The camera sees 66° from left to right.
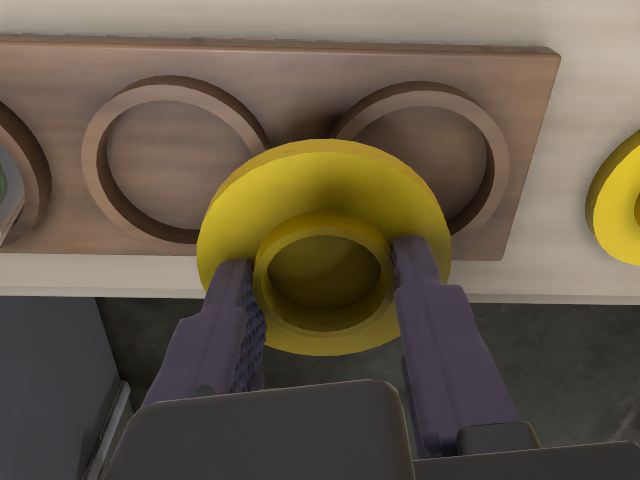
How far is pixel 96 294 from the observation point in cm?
28.8

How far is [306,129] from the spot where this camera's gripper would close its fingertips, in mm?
76

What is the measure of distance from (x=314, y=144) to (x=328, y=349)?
7.9cm

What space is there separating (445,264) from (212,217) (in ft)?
0.245

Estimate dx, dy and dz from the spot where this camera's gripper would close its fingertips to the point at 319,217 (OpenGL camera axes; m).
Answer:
(-0.002, 0.021, 0.016)

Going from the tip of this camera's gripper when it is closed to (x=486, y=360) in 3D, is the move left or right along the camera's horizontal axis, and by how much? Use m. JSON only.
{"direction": "right", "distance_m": 0.031}

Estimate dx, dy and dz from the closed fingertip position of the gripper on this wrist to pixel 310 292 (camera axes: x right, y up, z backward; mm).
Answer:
(-5, -3, -6)

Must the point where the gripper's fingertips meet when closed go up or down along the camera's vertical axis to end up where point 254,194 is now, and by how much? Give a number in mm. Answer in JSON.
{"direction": "up", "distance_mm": 27}

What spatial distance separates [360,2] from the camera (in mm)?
190

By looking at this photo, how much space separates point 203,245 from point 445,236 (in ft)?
0.247

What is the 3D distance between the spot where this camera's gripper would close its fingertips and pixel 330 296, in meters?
0.009

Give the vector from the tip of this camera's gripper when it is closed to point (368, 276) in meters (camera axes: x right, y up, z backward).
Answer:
(0.014, 0.002, -0.002)

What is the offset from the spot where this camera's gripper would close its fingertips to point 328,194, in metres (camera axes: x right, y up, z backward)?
(0.000, 0.027, 0.015)

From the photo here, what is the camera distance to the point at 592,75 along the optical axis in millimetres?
207

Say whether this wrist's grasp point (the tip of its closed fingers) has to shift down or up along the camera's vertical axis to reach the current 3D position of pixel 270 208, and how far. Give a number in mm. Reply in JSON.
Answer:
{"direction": "up", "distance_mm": 24}

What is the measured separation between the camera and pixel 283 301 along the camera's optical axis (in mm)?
164

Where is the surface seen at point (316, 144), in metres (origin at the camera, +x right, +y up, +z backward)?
(-0.001, 0.027, -0.139)

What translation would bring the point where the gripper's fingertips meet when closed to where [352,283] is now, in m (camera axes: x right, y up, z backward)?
(0.009, 0.000, -0.004)

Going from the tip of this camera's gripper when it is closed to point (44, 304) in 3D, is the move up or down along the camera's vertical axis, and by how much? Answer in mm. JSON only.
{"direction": "down", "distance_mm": 129}

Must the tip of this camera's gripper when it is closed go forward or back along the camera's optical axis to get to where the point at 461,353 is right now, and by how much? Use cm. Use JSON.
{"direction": "back", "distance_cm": 5.8}
